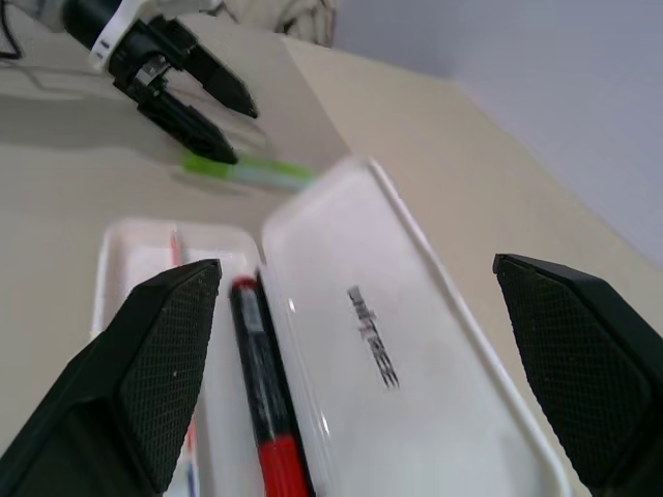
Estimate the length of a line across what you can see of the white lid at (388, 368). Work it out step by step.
Physical size ~ 9.3 cm
Edge pixels: (298, 422), (472, 319)
Size in pixels = sqrt((472 - 298)**2 + (422 - 319)**2) = 202 px
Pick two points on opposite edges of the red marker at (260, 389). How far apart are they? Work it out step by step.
Physical size ~ 1.6 cm
Edge pixels: (246, 392), (280, 385)
Size in pixels = sqrt((280 - 246)**2 + (392 - 385)**2) = 35 px
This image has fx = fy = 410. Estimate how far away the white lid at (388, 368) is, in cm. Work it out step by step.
Depth = focal length * physical size / size in pixels = 410 * 9.3 / 202 = 18.9 cm
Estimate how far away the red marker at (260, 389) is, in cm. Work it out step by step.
Depth = focal length * physical size / size in pixels = 410 * 1.6 / 35 = 18.7 cm
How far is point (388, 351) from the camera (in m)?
0.184
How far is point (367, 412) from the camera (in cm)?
18.0
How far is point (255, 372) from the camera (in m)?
0.198
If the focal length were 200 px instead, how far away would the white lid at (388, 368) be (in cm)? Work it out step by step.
Depth = focal length * physical size / size in pixels = 200 * 9.3 / 202 = 9.2 cm
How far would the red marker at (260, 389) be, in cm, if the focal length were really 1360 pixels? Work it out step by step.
Depth = focal length * physical size / size in pixels = 1360 * 1.6 / 35 = 62.2 cm
